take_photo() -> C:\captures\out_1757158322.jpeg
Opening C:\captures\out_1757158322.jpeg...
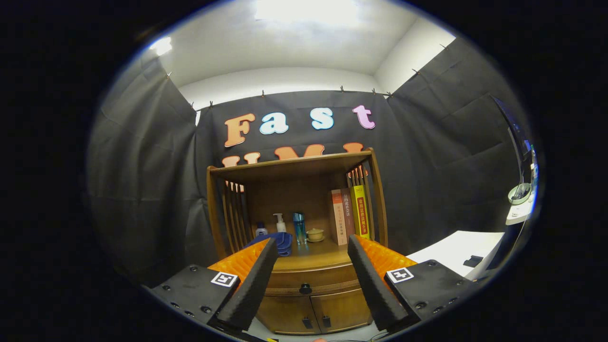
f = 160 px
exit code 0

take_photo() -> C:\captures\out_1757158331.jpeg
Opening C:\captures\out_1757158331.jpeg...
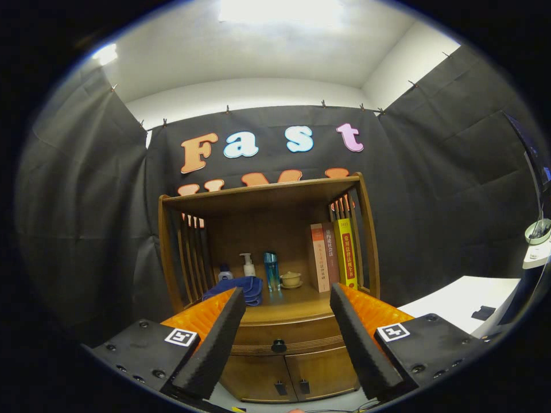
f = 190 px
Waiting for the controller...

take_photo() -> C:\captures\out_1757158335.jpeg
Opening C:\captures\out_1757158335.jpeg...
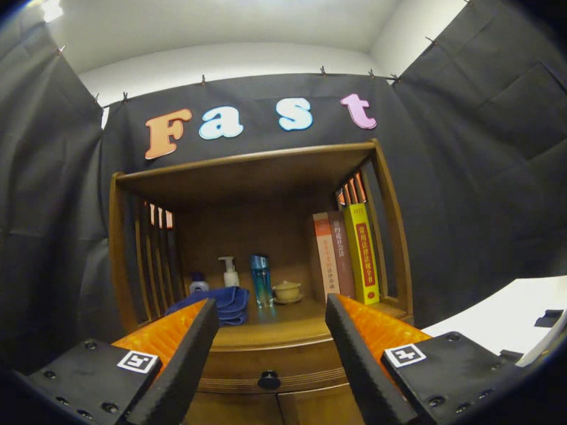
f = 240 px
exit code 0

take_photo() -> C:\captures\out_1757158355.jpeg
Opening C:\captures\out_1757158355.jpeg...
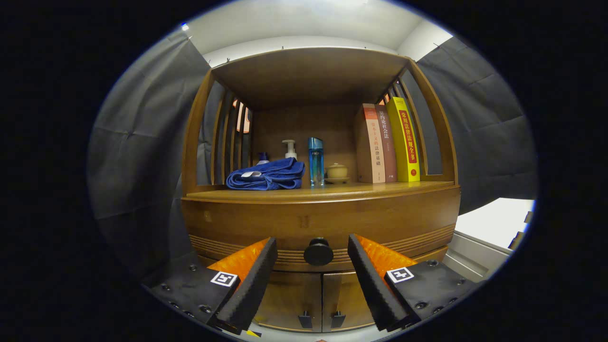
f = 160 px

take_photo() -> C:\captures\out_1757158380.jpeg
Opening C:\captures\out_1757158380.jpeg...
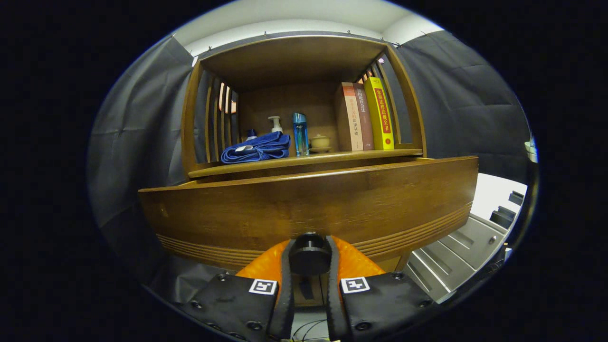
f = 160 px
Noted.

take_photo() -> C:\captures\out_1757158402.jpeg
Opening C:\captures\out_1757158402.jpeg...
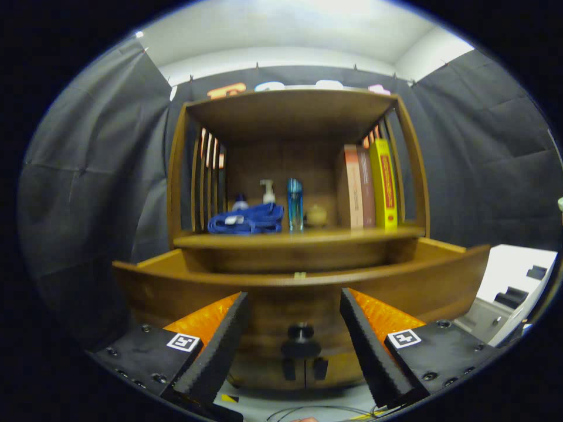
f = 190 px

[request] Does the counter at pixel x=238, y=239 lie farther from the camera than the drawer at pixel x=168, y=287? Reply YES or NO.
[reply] YES
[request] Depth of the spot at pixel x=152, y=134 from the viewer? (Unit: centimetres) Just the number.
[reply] 98.3
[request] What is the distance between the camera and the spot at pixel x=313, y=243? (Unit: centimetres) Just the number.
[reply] 36.4
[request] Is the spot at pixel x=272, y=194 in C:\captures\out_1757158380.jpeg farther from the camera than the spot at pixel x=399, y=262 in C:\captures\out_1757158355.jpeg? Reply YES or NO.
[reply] YES
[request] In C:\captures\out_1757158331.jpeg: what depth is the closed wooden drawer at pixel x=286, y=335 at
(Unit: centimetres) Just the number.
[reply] 41.0
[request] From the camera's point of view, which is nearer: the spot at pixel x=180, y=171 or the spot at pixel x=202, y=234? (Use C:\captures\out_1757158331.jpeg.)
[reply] spot at pixel x=202, y=234
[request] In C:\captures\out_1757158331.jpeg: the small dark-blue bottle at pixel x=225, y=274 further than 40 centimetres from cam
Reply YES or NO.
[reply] YES
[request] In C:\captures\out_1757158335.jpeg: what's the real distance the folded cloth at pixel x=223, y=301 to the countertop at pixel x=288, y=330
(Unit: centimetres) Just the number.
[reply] 18.9
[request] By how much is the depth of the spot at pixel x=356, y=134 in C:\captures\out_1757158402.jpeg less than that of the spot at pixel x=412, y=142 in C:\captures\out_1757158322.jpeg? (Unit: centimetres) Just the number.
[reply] 67.4
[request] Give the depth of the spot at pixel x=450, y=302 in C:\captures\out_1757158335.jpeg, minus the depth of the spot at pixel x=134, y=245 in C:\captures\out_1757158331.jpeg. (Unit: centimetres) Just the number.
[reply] 18.9
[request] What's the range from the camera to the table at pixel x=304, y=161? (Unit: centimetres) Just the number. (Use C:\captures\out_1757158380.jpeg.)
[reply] 31.2
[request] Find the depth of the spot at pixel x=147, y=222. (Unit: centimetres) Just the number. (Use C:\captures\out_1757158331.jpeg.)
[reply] 107.7
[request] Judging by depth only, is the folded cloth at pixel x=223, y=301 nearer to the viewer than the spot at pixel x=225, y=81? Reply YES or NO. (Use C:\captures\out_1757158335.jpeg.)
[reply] YES
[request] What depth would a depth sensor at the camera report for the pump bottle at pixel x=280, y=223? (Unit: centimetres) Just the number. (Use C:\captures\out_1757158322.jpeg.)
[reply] 80.2
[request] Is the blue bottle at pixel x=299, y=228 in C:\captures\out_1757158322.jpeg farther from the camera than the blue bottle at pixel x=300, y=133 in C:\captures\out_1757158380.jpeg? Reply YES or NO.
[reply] YES
